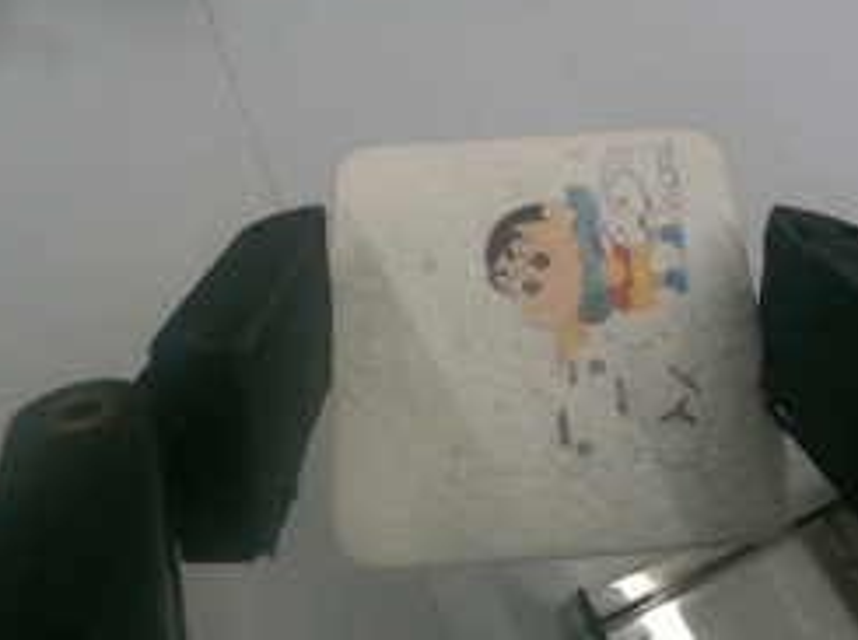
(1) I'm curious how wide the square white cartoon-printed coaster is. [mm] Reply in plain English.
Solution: Something like 49 mm.
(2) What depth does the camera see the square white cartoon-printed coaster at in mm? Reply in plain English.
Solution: Approximately 84 mm.
